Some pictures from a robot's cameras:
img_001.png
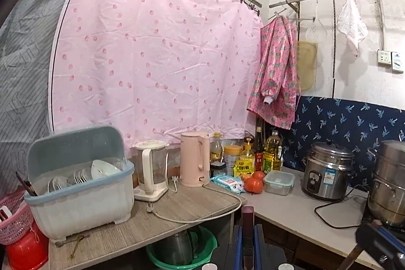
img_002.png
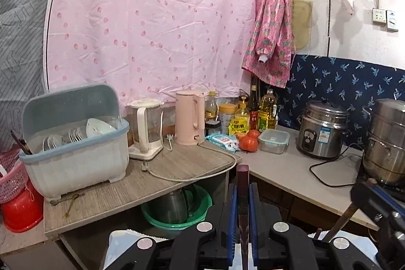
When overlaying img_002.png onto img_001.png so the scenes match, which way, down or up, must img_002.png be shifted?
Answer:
Down
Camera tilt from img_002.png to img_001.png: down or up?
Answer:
Up
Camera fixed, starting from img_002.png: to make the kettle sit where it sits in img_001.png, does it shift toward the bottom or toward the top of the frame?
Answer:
Toward the bottom
